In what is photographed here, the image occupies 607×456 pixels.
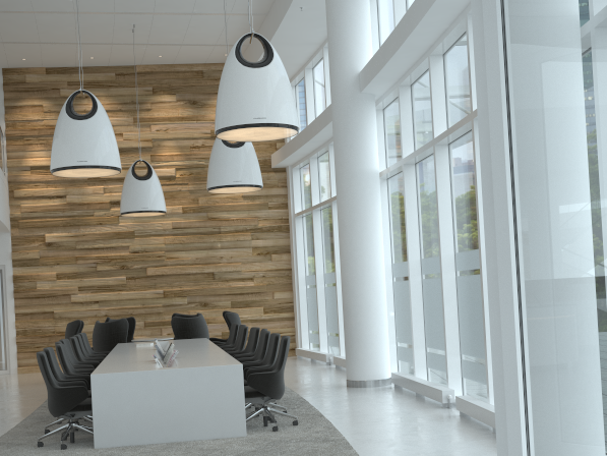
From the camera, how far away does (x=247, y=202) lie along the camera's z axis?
20469 mm

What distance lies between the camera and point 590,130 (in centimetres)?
368

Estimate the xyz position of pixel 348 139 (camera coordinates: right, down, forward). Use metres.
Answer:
(0.65, -1.28, 13.27)

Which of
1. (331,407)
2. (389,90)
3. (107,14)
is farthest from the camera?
(107,14)

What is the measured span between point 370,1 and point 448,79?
12.9 ft

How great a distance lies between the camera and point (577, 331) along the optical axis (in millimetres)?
3704

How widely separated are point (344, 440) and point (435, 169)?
3.94 m

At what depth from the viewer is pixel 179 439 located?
8.86 meters

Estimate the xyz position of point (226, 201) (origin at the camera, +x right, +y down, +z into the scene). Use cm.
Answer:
(-174, -60, 2042)

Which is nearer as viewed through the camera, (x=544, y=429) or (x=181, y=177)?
(x=544, y=429)

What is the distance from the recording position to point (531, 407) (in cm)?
385

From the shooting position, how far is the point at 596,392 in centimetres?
364

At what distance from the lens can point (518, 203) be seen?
3913 millimetres

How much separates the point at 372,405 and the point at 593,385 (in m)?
7.45

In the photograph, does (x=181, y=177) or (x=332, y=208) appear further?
(x=181, y=177)

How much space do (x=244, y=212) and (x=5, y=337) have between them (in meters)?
5.94

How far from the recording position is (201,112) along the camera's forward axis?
67.2 ft

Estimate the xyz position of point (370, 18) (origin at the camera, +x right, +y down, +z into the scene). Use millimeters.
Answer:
(1003, -3116, 13700)

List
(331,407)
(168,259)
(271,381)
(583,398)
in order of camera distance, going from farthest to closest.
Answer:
(168,259) → (331,407) → (271,381) → (583,398)

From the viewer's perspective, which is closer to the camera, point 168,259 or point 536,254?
point 536,254

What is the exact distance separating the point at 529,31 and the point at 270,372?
6.00 m

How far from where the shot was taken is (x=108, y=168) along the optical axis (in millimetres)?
11212

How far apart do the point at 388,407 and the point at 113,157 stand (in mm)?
4585
